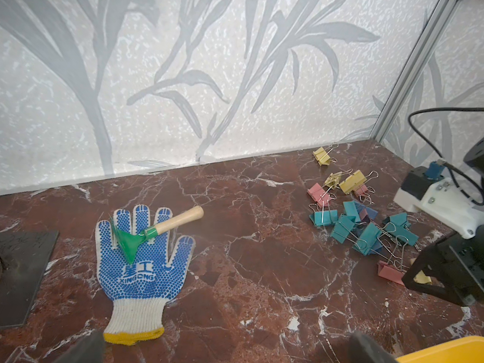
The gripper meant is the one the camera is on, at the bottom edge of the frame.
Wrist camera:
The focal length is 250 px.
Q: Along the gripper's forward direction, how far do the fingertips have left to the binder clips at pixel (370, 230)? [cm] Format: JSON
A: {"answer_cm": 31.2}
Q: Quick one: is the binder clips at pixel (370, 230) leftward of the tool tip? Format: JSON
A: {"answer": false}
